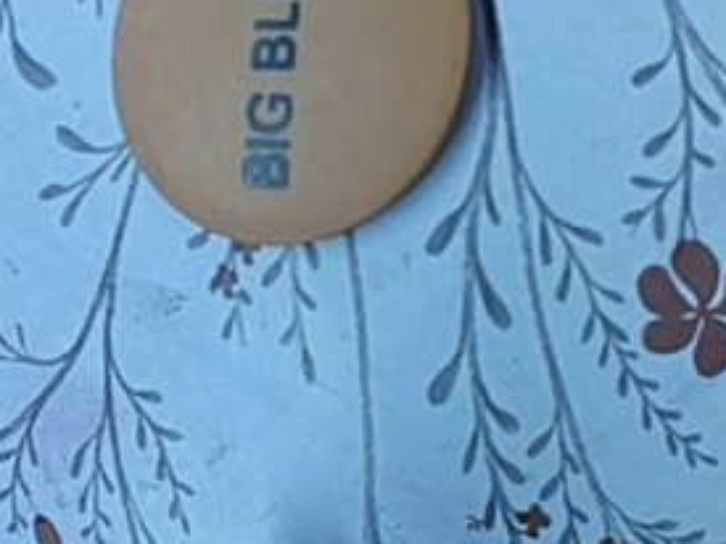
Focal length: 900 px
Q1. Is the point at (682, 318) more in the foreground than the point at (99, 241)? Yes or no?
A1. Yes

Q2. Depth of the point at (231, 368) from the viewer? Tell me briefly.
A2. Around 11.6cm.

Q3. What distance separates the point at (352, 149) from the camera? Tell me briefly.
A3. Around 10.4cm.

Q4. Report the depth value at the point at (421, 508). Tell me briefly.
A4. The depth is 10.9cm.

Q5. Tell me if the point at (339, 246) is nearer to the camera than 5.3cm. Yes or no?
A5. No

